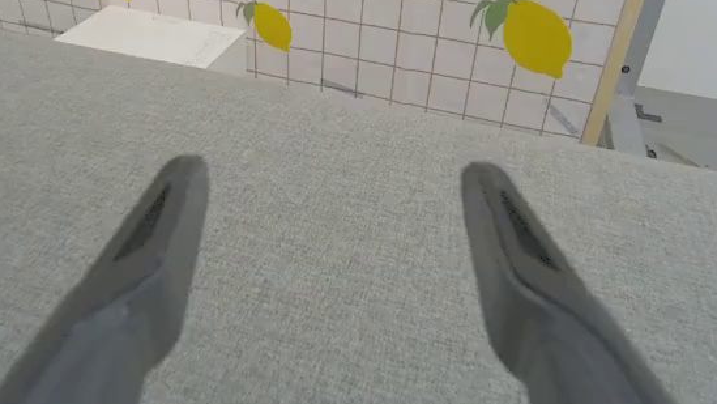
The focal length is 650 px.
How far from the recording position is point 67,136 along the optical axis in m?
0.254

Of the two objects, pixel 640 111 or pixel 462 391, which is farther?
pixel 640 111

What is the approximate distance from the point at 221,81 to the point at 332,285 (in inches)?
5.95

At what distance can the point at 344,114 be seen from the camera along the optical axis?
0.958 feet

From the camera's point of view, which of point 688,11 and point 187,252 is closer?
point 187,252

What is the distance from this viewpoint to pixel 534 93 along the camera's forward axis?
2.573 ft

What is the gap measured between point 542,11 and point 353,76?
25.0 cm

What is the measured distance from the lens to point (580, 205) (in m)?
0.251

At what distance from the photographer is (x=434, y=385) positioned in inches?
6.92

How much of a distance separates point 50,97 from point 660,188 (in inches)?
10.40

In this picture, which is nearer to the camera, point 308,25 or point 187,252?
point 187,252

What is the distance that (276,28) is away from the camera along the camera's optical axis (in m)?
0.832

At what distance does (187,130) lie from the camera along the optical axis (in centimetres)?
26.6

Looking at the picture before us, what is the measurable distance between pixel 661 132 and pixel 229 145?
33.99 inches

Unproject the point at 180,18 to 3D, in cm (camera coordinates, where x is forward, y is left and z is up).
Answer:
(86.2, 24.8, 25.5)

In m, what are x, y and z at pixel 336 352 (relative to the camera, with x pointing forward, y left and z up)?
(0.180, 0.006, -0.040)

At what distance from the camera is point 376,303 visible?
19.6cm
